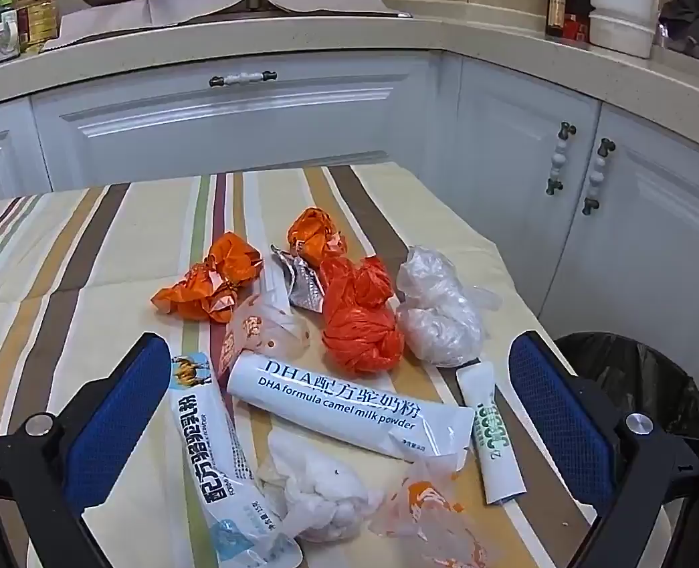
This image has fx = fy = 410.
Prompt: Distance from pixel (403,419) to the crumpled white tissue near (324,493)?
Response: Roughly 64 mm.

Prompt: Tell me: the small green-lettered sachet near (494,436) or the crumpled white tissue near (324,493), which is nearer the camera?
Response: The closer one is the crumpled white tissue.

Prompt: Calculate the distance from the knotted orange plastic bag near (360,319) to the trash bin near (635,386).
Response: Roughly 491 mm in a straight line.

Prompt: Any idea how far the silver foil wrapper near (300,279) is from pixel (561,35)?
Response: approx 946 mm

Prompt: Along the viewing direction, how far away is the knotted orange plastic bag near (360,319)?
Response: Estimated at 239 mm.

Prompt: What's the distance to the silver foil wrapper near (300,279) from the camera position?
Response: It's roughly 301 mm from the lens.

